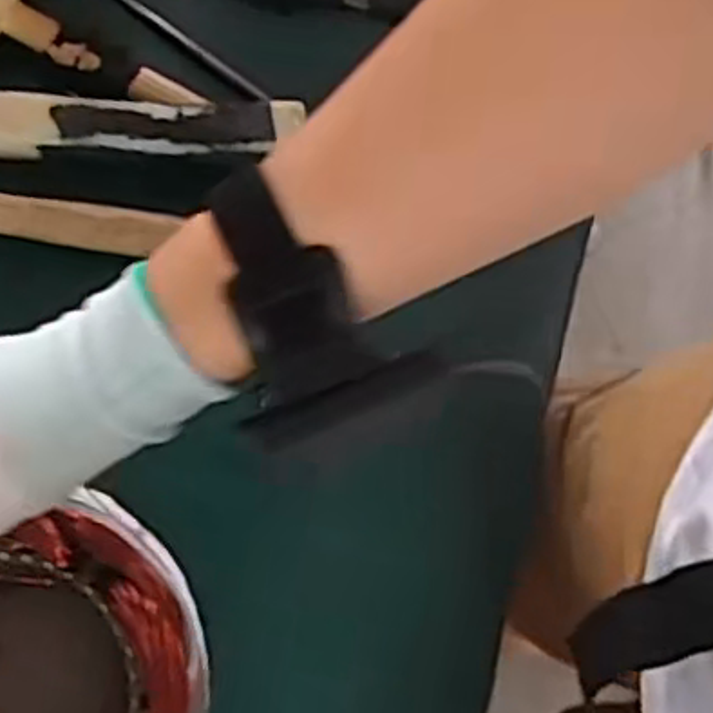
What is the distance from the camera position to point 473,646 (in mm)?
620

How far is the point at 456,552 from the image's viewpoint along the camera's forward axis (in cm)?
63.3

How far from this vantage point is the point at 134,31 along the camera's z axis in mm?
642

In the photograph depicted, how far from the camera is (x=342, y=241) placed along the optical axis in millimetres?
326

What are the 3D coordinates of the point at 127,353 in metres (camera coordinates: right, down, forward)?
(-0.071, -0.001, 0.331)

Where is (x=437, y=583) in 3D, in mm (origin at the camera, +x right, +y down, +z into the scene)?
(41, 125, 627)

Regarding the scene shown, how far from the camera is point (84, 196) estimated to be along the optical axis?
587 mm

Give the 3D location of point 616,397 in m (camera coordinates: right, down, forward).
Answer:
(0.139, 0.021, 0.639)

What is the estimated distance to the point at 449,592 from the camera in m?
0.627

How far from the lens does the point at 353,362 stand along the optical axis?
352 mm

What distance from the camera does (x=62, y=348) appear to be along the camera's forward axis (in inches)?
13.54

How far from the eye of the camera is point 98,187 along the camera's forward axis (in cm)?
58.8
